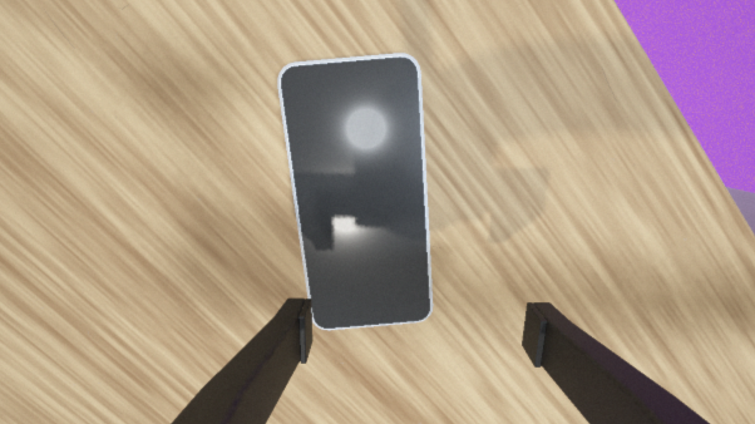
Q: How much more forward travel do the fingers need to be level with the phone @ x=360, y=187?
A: That'd be 7.1 centimeters.
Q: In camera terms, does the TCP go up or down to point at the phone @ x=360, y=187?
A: The answer is up.
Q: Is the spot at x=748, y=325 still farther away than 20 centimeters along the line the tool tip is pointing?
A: no
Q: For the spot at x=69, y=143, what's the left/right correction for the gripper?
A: Approximately 19.2 centimeters to the left.
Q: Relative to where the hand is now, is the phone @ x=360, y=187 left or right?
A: Left.
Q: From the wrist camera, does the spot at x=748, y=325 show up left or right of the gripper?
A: Going by the photo, right.
